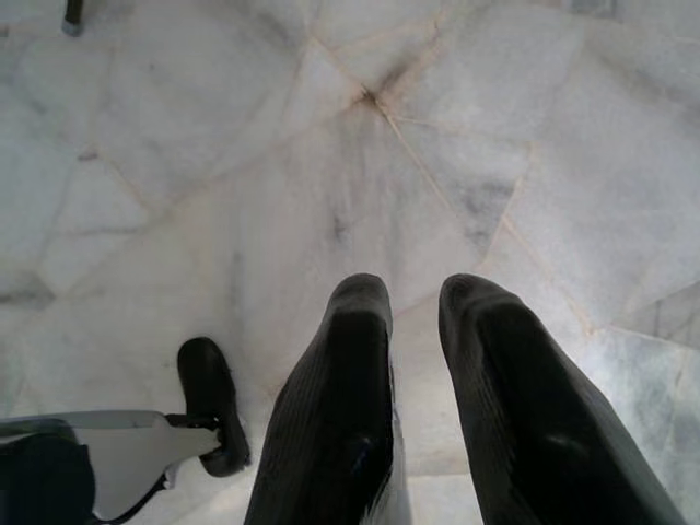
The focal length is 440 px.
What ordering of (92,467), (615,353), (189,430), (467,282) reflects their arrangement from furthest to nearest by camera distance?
(615,353) > (189,430) > (92,467) > (467,282)

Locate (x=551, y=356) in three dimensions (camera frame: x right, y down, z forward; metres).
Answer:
(0.030, 0.015, 0.066)

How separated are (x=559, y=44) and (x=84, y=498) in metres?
0.818

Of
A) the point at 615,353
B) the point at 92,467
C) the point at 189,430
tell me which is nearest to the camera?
the point at 92,467

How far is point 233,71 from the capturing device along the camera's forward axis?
2.337 ft

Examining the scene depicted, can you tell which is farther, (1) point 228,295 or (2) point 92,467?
(1) point 228,295

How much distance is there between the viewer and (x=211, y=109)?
27.80 inches

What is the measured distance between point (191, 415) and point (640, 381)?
0.626 metres

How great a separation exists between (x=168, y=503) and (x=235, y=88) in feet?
2.115

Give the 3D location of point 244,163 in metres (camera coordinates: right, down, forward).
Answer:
(-0.169, -0.149, 0.692)

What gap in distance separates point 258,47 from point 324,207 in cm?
29.0

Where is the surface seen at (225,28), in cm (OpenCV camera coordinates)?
(-20.9, -37.9, 72.3)

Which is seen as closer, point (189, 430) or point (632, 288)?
point (189, 430)

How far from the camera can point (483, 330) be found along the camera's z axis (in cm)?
7.1

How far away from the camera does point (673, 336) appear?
2.095 ft

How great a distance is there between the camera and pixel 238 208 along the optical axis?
684 millimetres

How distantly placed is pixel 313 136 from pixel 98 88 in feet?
1.226

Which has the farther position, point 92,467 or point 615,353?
point 615,353

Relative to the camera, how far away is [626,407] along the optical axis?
633 mm

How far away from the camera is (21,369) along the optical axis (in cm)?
67.8

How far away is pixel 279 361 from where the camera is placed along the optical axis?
65.6 cm

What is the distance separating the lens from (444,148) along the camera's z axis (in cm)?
67.9

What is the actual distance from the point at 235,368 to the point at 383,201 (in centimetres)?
33.5
